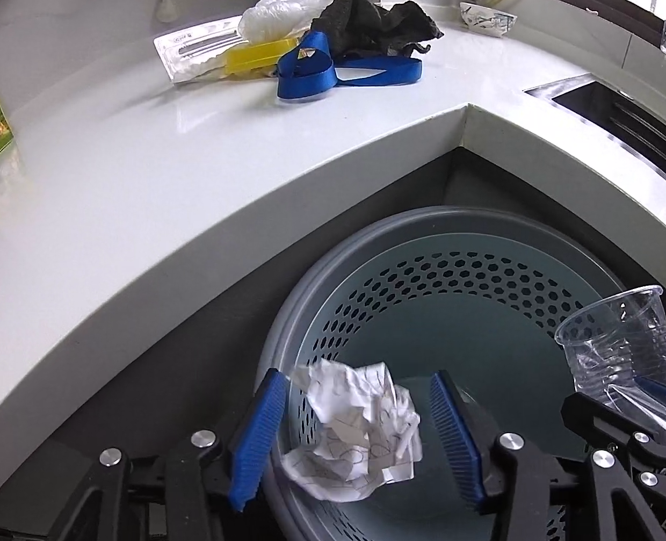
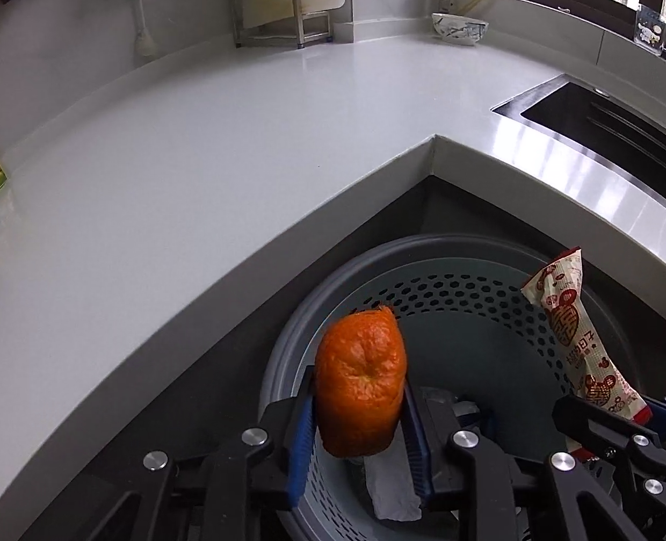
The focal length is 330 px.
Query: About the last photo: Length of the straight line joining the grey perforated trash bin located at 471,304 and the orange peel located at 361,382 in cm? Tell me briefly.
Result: Close to 21.9 centimeters.
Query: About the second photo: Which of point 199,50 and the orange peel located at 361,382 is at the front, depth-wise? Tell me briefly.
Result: Closer: the orange peel located at 361,382
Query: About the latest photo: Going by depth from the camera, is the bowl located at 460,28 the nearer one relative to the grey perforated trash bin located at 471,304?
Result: no
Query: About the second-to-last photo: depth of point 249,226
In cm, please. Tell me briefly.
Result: Looks like 13.2 centimeters.
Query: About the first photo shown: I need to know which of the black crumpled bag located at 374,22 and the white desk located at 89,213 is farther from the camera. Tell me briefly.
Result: That would be the black crumpled bag.
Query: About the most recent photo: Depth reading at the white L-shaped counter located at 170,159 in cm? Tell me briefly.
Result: Maybe 22.8 centimeters.
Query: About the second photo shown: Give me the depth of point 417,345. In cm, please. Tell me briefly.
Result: Roughly 32.4 centimeters.
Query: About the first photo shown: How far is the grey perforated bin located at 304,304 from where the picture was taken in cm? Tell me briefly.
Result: Roughly 17.3 centimeters.
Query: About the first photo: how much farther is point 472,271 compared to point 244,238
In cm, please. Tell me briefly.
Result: That's about 11.5 centimeters.
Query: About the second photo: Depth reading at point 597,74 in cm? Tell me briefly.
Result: About 41.7 centimeters.
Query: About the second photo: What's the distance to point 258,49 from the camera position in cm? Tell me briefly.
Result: Depth: 52.1 centimeters.
